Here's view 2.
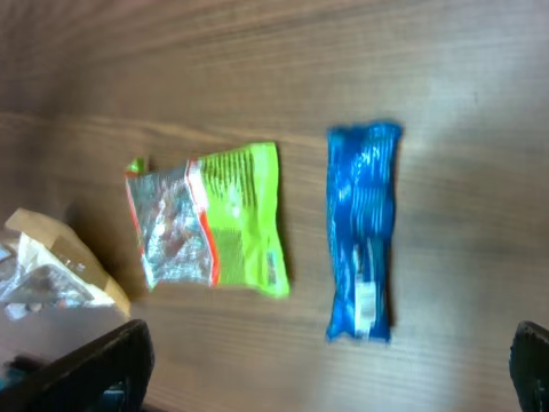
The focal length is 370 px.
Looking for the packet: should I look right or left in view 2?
right
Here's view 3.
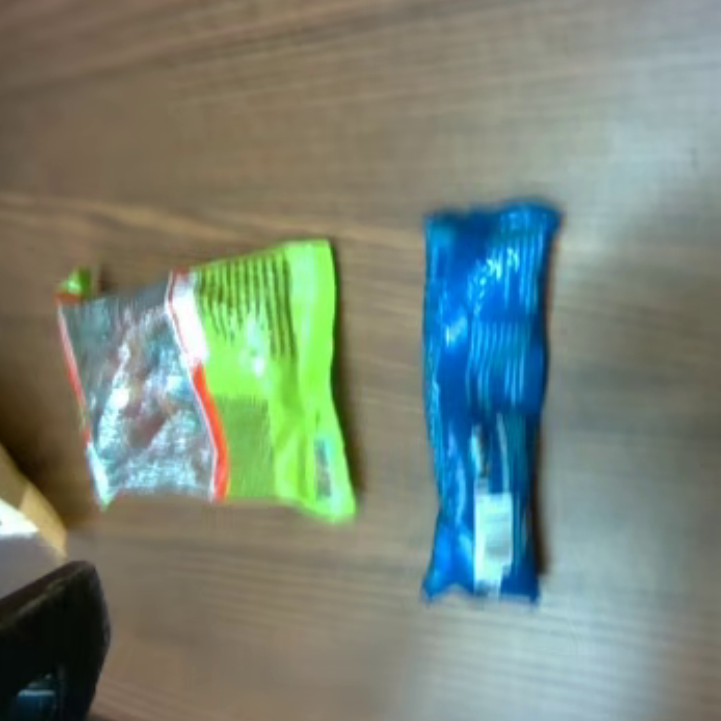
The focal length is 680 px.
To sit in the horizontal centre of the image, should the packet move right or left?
left
